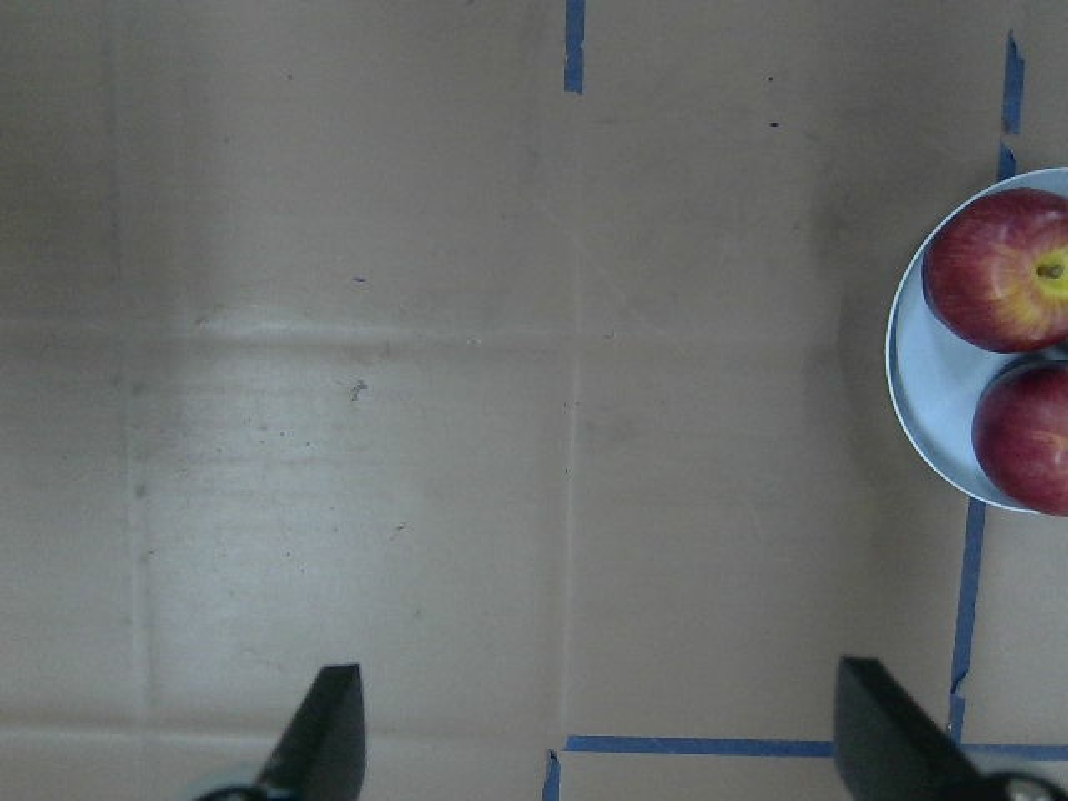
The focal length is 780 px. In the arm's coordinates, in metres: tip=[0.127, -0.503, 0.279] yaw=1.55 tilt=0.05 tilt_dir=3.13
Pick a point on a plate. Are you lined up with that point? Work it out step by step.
Plate: at (940, 374)
Spot straight below the gripper: (563, 478)
Error right in the picture ≈ 0.206 m
Error up in the picture ≈ 0.054 m
Picture right, in the arm's axes = (cos(yaw), sin(yaw)) = (cos(1.55), sin(1.55)) = (0.021, 1.000)
Picture up, in the arm's axes = (-sin(yaw), cos(yaw)) = (-1.000, 0.021)
Move = error right × picture right + error up × picture up = 0.206 × (0.021, 1.000) + 0.054 × (-1.000, 0.021) = (-0.050, 0.207) m
Target = tip + move = (0.127, -0.503) + (-0.050, 0.207) = (0.077, -0.296) m
Length of the move = √((-0.050)² + 0.207²) = 0.213 m
Lined up (within 0.02 m)? 0.213 ≥ 0.02, so no
